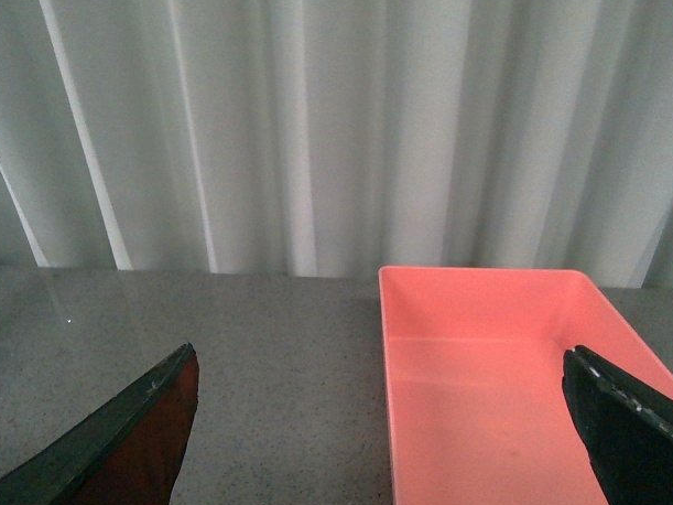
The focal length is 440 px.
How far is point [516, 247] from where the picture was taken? approx. 665 millimeters
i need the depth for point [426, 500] approx. 376 millimeters
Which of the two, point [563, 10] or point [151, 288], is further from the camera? point [151, 288]
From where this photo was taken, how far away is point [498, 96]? approx. 582 millimeters
